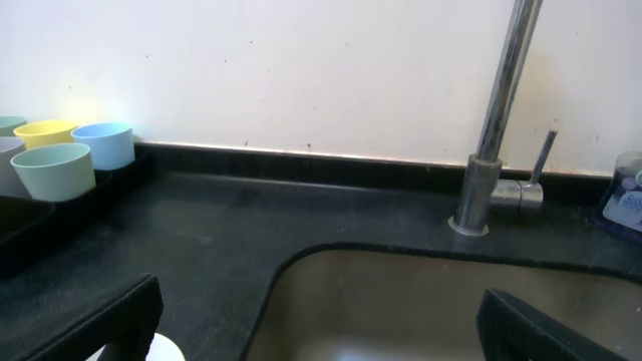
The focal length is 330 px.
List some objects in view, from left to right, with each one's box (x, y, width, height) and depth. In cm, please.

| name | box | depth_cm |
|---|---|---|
| black tray | [0, 149, 153, 128] | 32.8 |
| light green cup | [11, 143, 84, 59] | 36.6 |
| yellow cup | [14, 119, 63, 30] | 48.3 |
| blue cup | [71, 122, 63, 48] | 44.9 |
| sink basin | [244, 250, 398, 111] | 30.9 |
| metal faucet | [448, 0, 109, 237] | 36.1 |
| dish soap bottle | [593, 151, 49, 92] | 38.9 |

